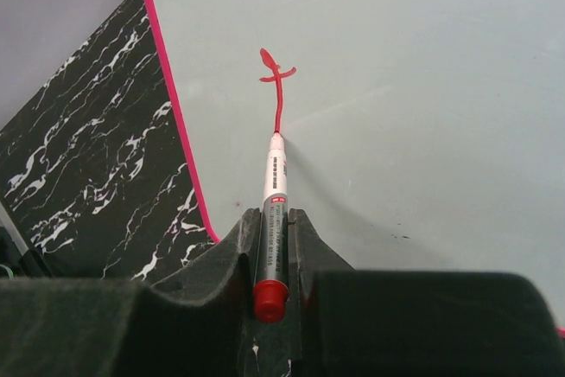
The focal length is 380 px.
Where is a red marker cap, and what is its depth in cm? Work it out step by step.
Position in the image: (269, 290)
Edge pixels: (270, 280), (270, 322)
Size in the image = 322 − 280 = 42 px
True size ≈ 1.1 cm
Depth = focal length × true size ÷ size in the image = 380 × 1.1 ÷ 42 = 10.0 cm
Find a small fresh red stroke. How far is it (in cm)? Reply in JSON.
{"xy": [269, 63], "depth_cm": 20.3}
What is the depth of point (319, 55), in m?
0.190
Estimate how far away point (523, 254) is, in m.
0.189
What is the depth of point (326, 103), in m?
0.200
